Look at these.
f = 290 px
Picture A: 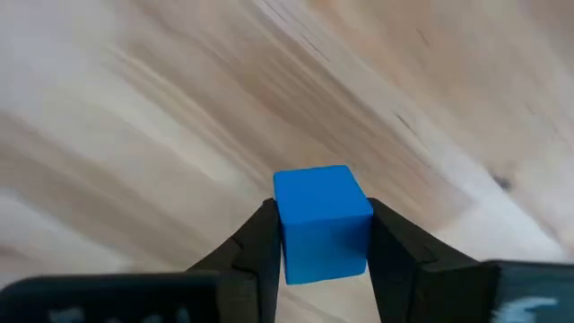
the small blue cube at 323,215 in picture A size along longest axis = 4 cm.
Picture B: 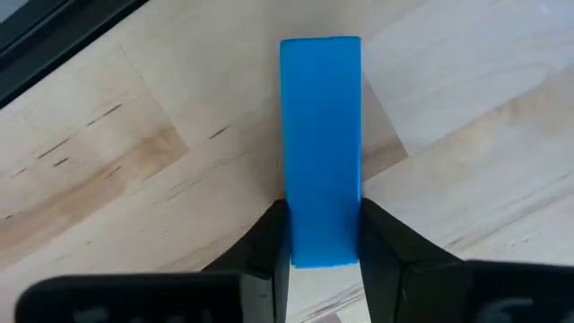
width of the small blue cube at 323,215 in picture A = 3 cm.
